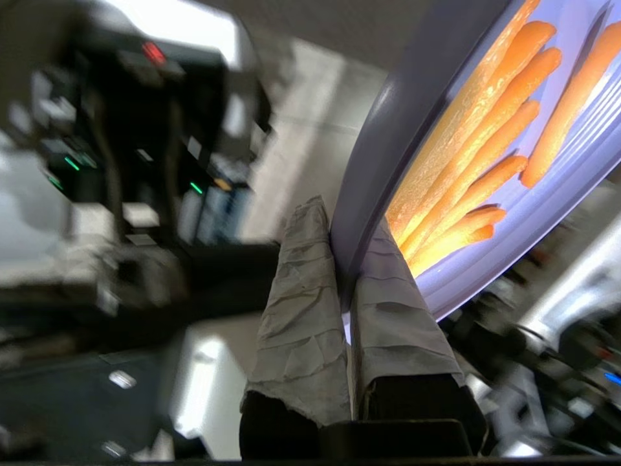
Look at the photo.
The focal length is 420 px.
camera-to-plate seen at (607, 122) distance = 0.201 m.
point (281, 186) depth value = 1.377 m.
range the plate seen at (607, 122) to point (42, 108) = 0.783 m.
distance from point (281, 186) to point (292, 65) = 0.376 m.
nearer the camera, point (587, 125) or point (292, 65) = Point (587, 125).
